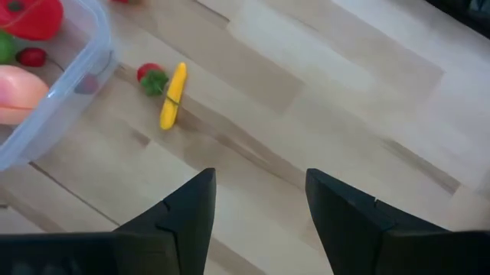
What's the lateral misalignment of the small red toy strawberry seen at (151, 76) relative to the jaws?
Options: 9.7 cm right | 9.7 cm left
9.7 cm left
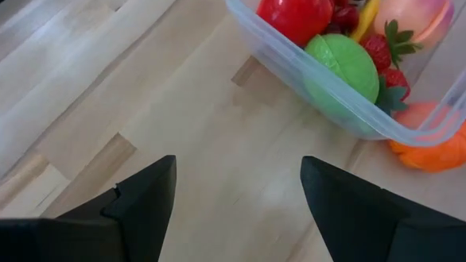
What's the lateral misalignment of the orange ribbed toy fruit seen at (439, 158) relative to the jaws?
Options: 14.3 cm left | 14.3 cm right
14.3 cm right
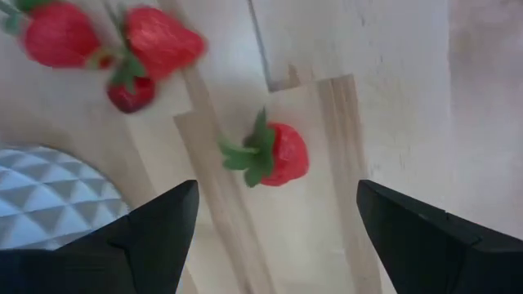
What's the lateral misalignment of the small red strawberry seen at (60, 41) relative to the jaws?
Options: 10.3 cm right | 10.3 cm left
10.3 cm left
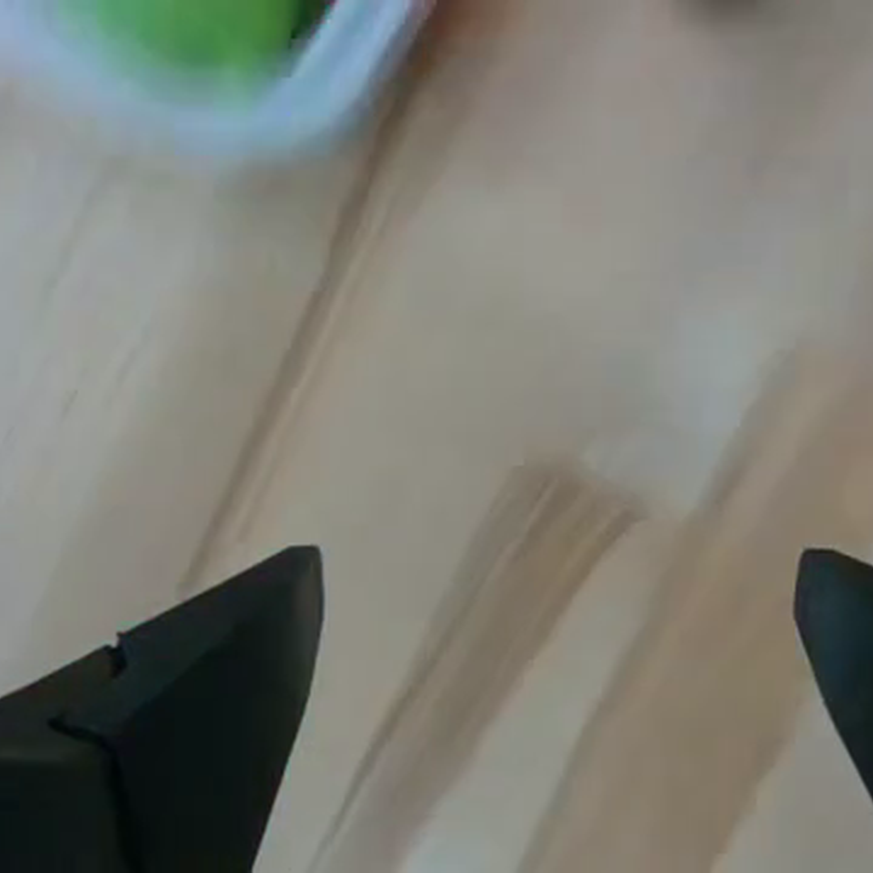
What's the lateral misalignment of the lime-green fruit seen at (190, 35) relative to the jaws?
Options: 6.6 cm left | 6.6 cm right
6.6 cm left
